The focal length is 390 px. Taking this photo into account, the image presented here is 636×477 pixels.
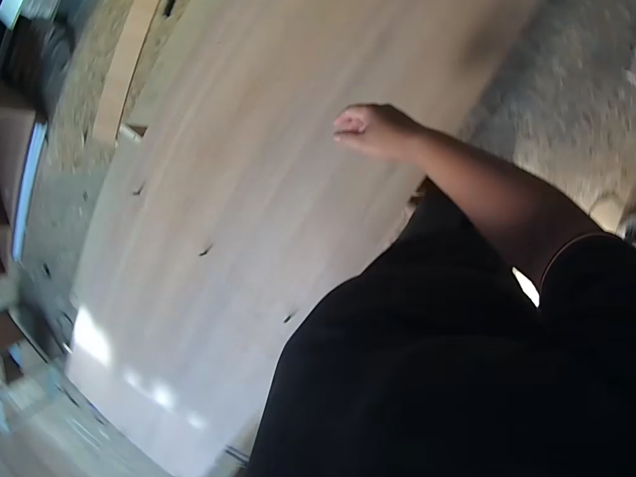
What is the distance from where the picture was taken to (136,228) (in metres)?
0.94

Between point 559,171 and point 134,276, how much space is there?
136.9cm

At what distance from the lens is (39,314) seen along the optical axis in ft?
6.16

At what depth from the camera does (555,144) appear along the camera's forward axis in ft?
3.65

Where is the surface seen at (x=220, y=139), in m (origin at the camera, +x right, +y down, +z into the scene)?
(-0.220, -0.215, 0.829)

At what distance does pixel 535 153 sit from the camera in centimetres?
113.9

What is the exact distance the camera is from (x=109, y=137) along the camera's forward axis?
5.031 ft

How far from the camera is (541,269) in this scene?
0.956ft

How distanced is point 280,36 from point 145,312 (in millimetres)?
775

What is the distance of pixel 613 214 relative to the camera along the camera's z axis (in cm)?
108.2

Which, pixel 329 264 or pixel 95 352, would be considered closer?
pixel 329 264

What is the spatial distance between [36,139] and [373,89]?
6.229 ft

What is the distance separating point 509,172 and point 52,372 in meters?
2.56

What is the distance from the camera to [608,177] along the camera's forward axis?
1.08m

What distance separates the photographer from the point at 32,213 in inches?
70.88

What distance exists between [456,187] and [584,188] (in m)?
1.05

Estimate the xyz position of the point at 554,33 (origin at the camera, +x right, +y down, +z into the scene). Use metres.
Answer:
(0.797, -0.689, 1.008)

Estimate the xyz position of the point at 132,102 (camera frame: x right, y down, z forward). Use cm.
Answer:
(-83.4, -57.1, 150.4)

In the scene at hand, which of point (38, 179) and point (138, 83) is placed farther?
point (38, 179)

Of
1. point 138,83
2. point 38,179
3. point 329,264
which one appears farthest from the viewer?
point 38,179

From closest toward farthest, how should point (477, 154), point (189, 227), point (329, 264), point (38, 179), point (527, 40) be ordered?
1. point (477, 154)
2. point (329, 264)
3. point (189, 227)
4. point (527, 40)
5. point (38, 179)

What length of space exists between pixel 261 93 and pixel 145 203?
414 mm

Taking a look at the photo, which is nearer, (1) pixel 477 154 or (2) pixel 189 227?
(1) pixel 477 154
